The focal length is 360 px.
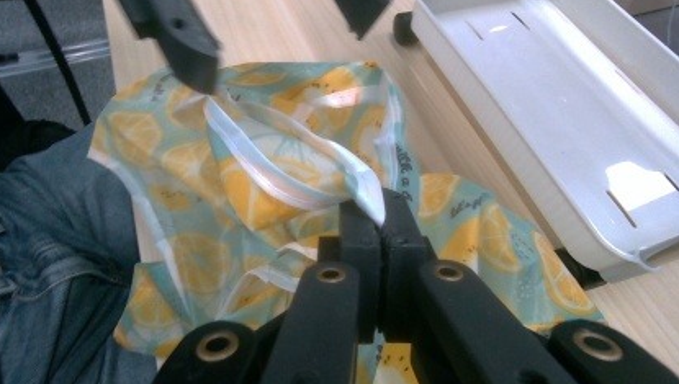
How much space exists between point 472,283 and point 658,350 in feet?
1.071

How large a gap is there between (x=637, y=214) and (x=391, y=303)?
1.032 feet

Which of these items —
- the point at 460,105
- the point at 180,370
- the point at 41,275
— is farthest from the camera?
the point at 460,105

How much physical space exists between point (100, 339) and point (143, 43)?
310mm

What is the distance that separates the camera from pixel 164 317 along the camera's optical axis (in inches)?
9.15

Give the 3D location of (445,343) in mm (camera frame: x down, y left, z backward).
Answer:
(24, -17, -57)

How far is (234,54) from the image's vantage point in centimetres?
39.7

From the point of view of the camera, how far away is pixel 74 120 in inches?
43.38

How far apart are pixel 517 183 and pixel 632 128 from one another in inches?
4.77

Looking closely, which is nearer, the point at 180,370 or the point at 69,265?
the point at 180,370

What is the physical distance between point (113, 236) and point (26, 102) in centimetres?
113.9

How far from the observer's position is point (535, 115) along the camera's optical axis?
339mm

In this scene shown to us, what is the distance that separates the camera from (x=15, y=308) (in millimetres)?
264

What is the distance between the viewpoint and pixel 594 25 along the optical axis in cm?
38.7

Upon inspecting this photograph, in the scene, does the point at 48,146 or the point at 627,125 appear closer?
the point at 627,125

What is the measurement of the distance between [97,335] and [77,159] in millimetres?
188

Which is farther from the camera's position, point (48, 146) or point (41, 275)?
point (48, 146)

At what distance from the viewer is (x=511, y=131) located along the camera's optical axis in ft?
0.940

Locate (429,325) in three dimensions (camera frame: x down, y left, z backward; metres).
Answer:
(0.025, -0.017, -0.067)

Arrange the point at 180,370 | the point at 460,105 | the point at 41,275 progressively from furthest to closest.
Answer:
the point at 460,105 > the point at 41,275 > the point at 180,370

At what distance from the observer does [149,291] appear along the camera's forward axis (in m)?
0.235

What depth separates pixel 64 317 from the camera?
276 millimetres

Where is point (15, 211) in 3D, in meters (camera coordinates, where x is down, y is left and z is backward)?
(0.018, 0.290, -0.314)
